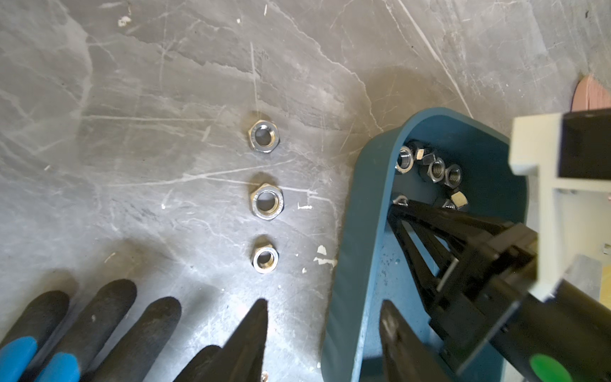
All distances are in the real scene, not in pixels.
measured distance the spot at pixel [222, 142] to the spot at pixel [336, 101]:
0.099 m
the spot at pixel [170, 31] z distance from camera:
0.156 m
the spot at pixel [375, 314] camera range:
0.230 m
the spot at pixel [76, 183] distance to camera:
0.148 m
